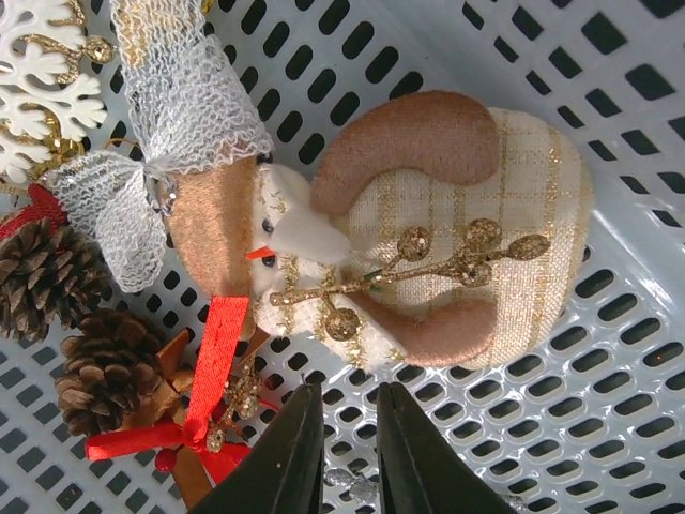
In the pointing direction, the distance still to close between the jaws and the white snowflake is 5 cm.
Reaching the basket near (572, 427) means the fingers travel 6 cm to the right, 2 cm down and 2 cm forward.
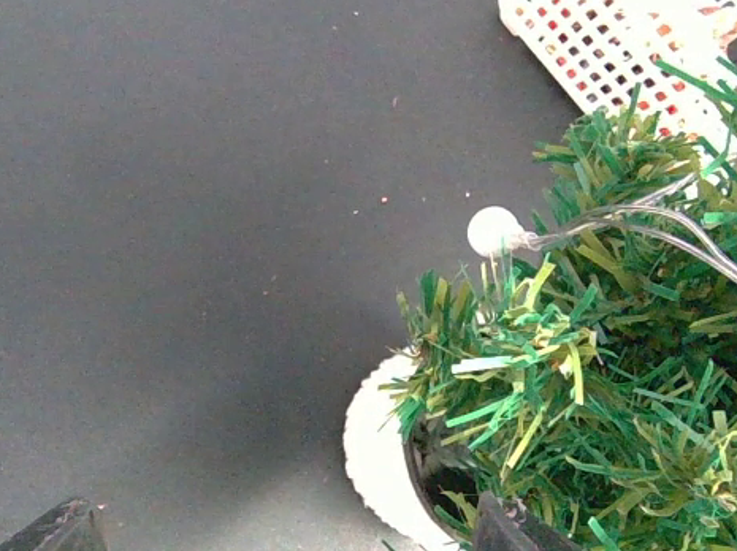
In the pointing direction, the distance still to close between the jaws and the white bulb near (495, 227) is 12 cm.
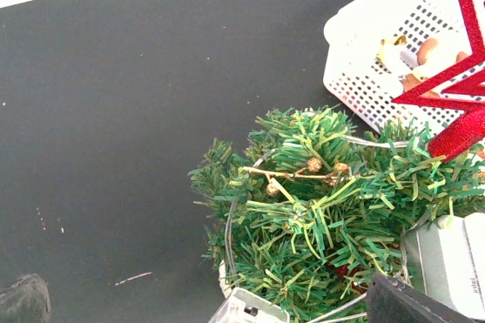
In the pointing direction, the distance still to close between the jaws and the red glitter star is 5 cm.
